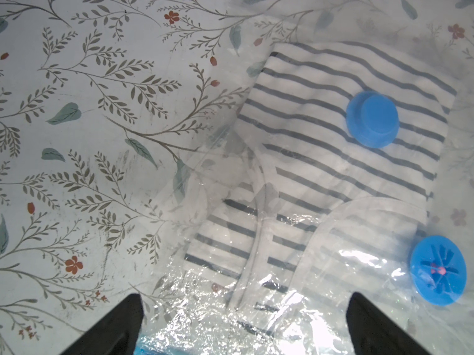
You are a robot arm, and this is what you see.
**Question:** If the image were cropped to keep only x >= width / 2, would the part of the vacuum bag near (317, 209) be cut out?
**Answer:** no

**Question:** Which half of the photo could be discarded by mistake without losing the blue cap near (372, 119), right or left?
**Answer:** left

